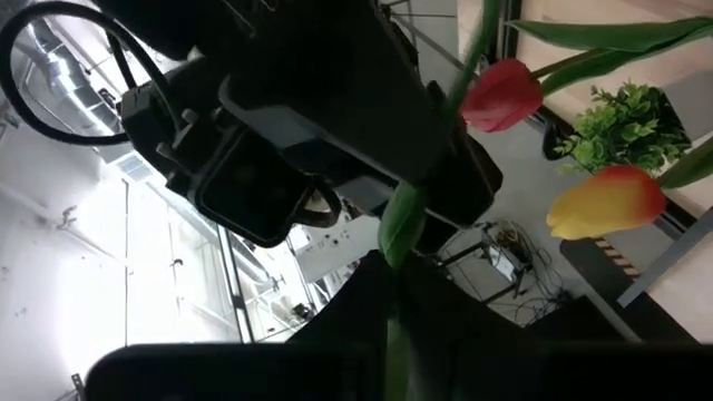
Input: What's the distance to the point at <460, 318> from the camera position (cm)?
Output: I'd estimate 6.5 cm.
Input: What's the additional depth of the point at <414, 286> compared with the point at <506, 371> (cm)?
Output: Depth difference is 3.9 cm.
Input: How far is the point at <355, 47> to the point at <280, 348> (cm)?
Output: Best guess: 10.6 cm.
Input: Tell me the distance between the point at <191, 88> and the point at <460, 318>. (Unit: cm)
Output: They're about 15.9 cm apart.
